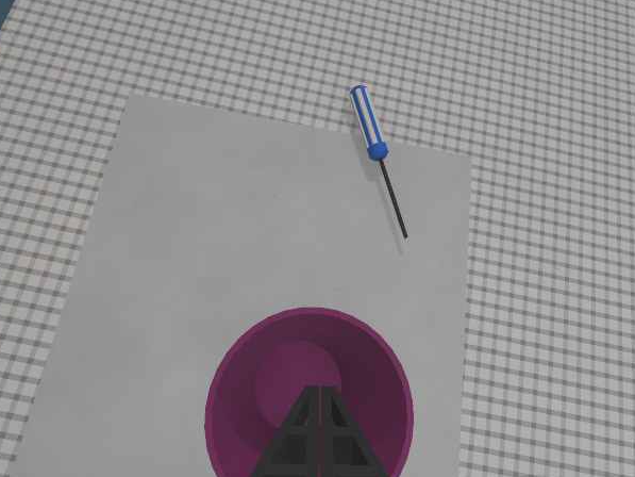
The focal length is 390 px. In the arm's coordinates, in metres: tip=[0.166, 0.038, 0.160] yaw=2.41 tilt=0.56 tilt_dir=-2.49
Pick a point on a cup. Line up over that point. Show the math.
Cup: at (293, 365)
Going straight down, the gripper lands at: (297, 363)
Error right in the image: about -0.003 m
Error up in the image: about -0.001 m
Image right, in the arm's axes = (cos(yaw), sin(yaw)) = (cos(2.41), sin(2.41)) = (-0.744, 0.668)
Image up, in the arm's axes = (-sin(yaw), cos(yaw)) = (-0.668, -0.744)
Move = error right * image right + error up * image up = -0.003 * (-0.744, 0.668) + (-0.001) * (-0.668, -0.744) = (0.003, -0.001) m
Target = tip + move = (0.166, 0.038) + (0.003, -0.001) = (0.169, 0.037) m
Distance to move = sqrt(0.003^2 + (-0.001)^2) = 0.003 m
Lined up before moving (within 0.02 m)? 0.003 < 0.02, so yes
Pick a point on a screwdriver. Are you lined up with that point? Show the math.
Screwdriver: at (373, 137)
Going straight down, the gripper lands at: (297, 363)
Error right in the image: about 0.054 m
Error up in the image: about 0.166 m
Image right, in the arm's axes = (cos(yaw), sin(yaw)) = (cos(2.41), sin(2.41)) = (-0.744, 0.668)
Image up, in the arm's axes = (-sin(yaw), cos(yaw)) = (-0.668, -0.744)
Move = error right * image right + error up * image up = 0.054 * (-0.744, 0.668) + 0.166 * (-0.668, -0.744) = (-0.151, -0.087) m
Target = tip + move = (0.166, 0.038) + (-0.151, -0.087) = (0.015, -0.049) m
Distance to move = sqrt((-0.151)^2 + (-0.087)^2) = 0.174 m
Lined up (within 0.02 m)? 0.174 >= 0.02, so no
